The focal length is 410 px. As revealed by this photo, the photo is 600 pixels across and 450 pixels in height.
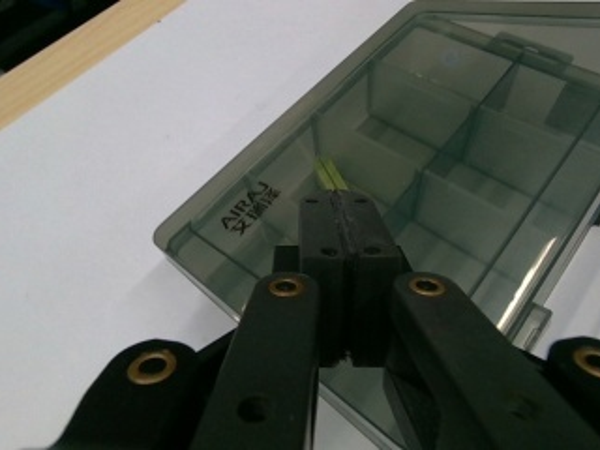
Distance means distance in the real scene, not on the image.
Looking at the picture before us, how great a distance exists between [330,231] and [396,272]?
0.019 metres

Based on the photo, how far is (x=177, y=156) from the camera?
256 mm

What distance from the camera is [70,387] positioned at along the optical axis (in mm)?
189

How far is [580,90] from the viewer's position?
0.202m

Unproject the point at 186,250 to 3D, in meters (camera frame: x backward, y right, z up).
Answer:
(-0.170, -0.047, -0.011)

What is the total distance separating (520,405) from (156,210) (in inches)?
8.55

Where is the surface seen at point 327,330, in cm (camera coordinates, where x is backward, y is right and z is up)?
(-8.5, 0.6, -2.2)

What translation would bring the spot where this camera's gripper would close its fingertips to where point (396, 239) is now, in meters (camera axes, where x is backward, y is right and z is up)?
(-0.093, 0.037, -0.005)

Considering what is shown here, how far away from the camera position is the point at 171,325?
19.8 cm

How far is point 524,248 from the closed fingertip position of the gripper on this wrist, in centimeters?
10.0

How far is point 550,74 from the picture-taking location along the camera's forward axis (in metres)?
0.207

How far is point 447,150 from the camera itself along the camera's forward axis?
0.194m

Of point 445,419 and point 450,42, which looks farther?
point 450,42

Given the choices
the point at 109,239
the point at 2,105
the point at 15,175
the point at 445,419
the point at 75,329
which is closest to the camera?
the point at 445,419

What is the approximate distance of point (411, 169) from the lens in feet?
0.593

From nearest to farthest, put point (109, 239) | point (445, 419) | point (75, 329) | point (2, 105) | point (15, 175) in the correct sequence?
point (445, 419)
point (75, 329)
point (109, 239)
point (15, 175)
point (2, 105)

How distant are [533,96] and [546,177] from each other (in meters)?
0.055

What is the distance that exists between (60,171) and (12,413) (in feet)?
0.470

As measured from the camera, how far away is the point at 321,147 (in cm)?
21.7

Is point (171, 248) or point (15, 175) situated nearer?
point (171, 248)

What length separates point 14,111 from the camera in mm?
331

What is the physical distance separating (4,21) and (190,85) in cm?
176.9

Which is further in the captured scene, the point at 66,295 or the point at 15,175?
the point at 15,175

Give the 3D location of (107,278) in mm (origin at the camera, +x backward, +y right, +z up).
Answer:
(-216, -102, -28)

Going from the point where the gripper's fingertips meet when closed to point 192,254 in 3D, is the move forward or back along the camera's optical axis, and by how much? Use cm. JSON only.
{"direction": "forward", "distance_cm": 5.8}

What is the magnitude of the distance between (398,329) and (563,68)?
19.8cm

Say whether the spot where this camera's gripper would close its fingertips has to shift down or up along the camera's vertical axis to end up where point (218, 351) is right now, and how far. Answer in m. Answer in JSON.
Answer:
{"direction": "down", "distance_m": 0.020}
